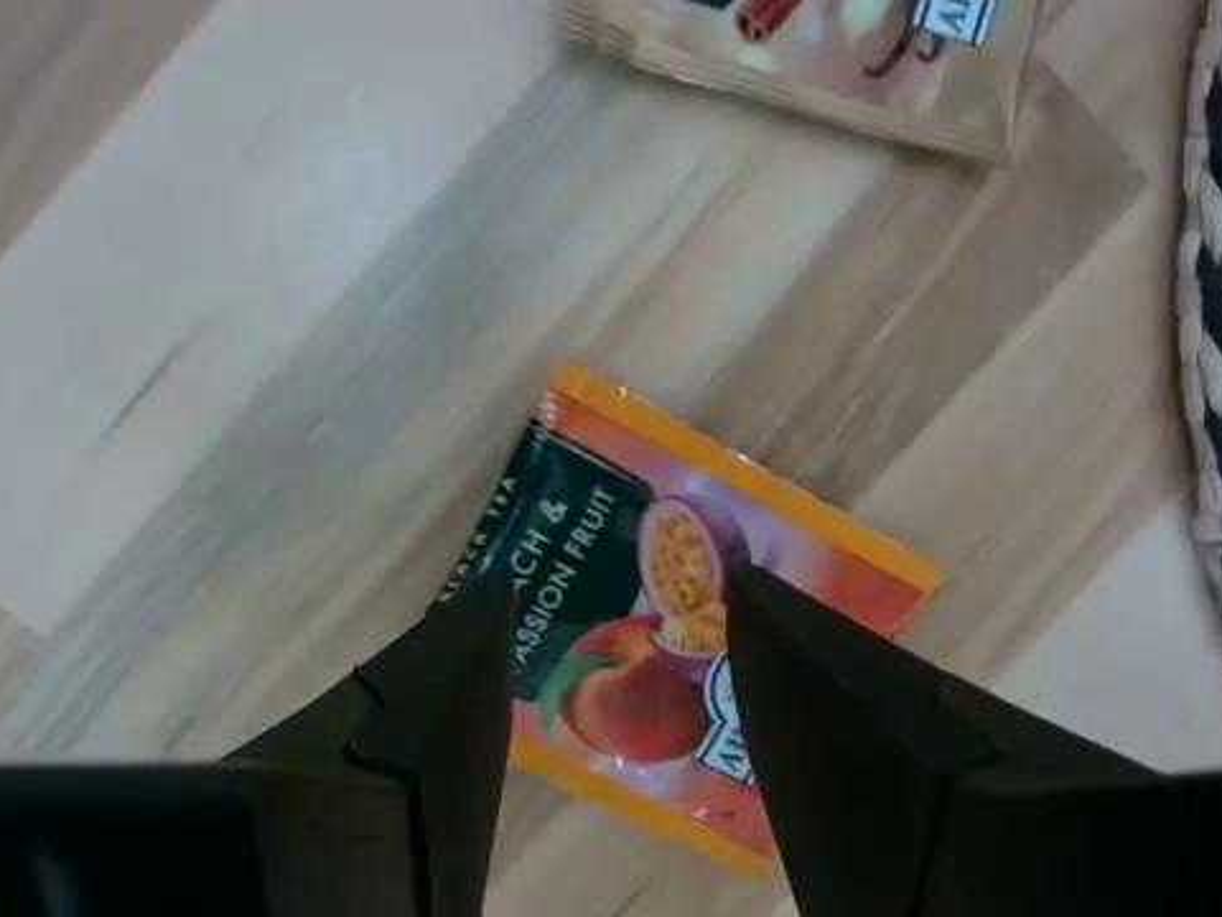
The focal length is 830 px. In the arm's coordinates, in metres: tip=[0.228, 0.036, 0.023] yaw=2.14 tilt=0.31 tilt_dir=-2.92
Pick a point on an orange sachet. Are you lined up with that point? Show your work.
Orange sachet: pixel (828, 574)
Going straight down, the gripper lands at: (593, 569)
Gap right in the picture ≈ 0.042 m
Gap up in the picture ≈ -0.002 m
Picture right, in the arm's axes = (cos(yaw), sin(yaw)) = (cos(2.14), sin(2.14)) = (-0.539, 0.842)
Picture up, in the arm's axes = (-sin(yaw), cos(yaw)) = (-0.842, -0.539)
Move = gap right × picture right + gap up × picture up = 0.042 × (-0.539, 0.842) + (-0.002) × (-0.842, -0.539) = (-0.021, 0.036) m
New position = tip + move = (0.228, 0.036) + (-0.021, 0.036) = (0.207, 0.072) m
Distance to move = √((-0.021)² + 0.036²) = 0.042 m
Lined up (within 0.02 m)? 0.042 ≥ 0.02, so no
